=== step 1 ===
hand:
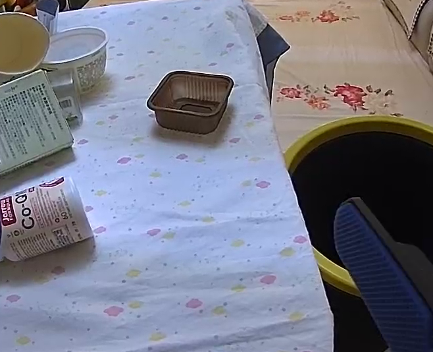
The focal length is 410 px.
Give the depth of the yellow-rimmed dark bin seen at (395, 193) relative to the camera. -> 0.47 metres
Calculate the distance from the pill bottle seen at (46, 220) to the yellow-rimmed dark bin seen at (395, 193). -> 0.40 metres
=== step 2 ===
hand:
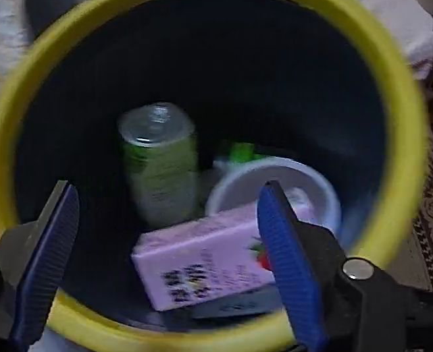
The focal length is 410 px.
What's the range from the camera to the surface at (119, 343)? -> 0.15 metres
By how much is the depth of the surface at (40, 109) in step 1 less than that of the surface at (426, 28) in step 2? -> 0.42 metres
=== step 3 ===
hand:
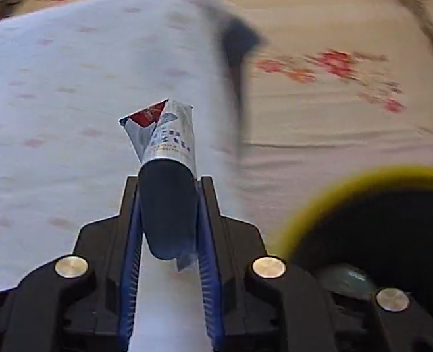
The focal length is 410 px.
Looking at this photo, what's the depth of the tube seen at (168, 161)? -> 0.11 metres
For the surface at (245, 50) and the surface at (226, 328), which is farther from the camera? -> the surface at (245, 50)
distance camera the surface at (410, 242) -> 0.33 metres
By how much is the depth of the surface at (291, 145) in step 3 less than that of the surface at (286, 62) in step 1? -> 0.56 metres
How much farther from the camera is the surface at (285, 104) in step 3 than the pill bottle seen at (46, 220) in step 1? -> 0.82 metres
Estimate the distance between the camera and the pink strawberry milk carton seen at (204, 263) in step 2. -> 0.27 metres
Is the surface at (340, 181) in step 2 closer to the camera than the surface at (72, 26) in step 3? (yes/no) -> yes
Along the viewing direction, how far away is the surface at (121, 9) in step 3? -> 0.39 metres
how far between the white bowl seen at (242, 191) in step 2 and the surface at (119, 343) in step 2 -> 0.16 metres
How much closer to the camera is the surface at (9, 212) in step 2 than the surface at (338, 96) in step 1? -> 1.14 metres
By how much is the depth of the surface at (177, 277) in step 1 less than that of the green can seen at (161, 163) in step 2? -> 0.04 metres
